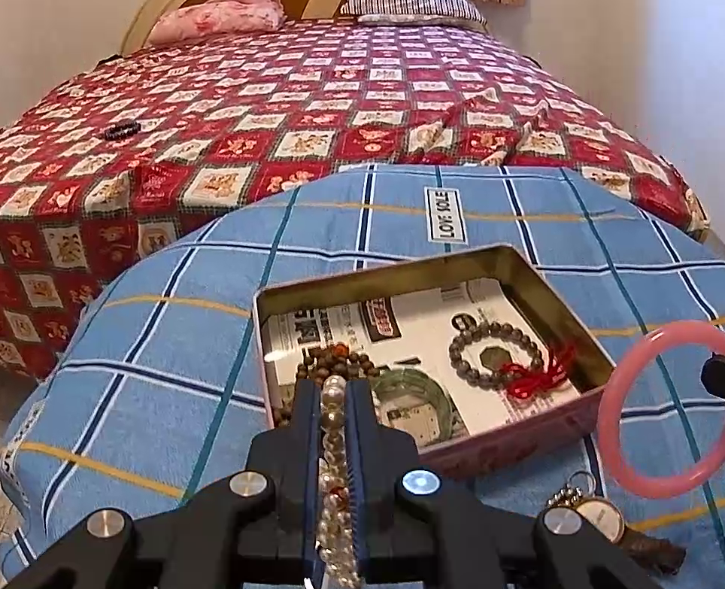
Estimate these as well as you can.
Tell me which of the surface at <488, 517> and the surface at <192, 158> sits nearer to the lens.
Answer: The surface at <488, 517>
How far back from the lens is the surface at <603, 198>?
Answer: 18.1 in
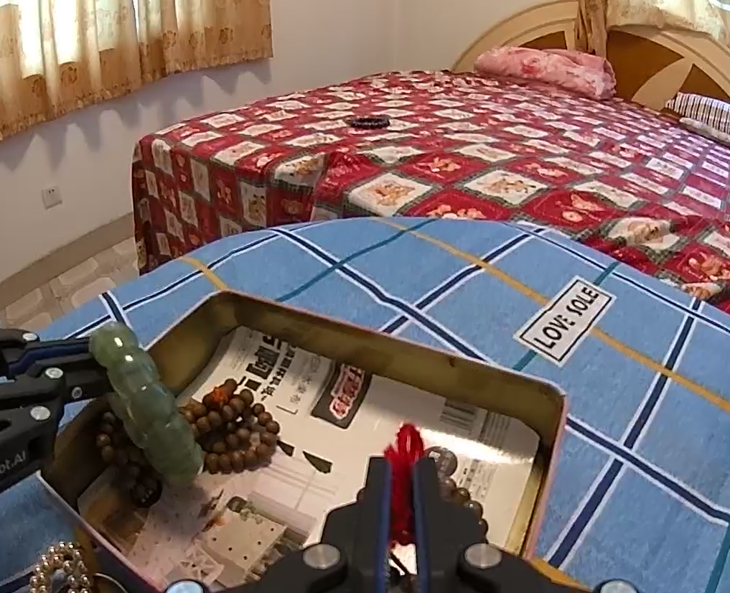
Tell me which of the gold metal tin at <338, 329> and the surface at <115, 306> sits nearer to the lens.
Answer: The gold metal tin at <338, 329>
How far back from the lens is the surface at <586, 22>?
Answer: 65.2 in
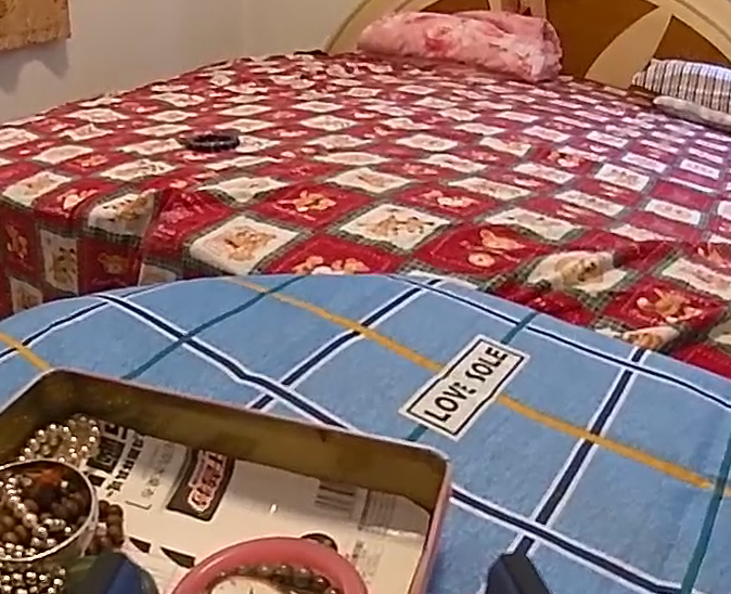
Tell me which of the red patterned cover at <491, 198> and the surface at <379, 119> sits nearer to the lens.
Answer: The red patterned cover at <491, 198>
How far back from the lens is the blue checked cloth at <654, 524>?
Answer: 11.0 in
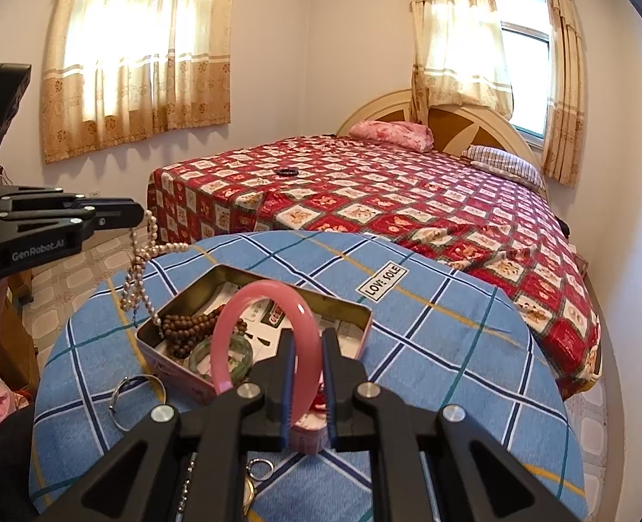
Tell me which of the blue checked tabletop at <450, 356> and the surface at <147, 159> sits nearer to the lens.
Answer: The blue checked tabletop at <450, 356>
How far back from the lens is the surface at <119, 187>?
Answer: 61.2 in
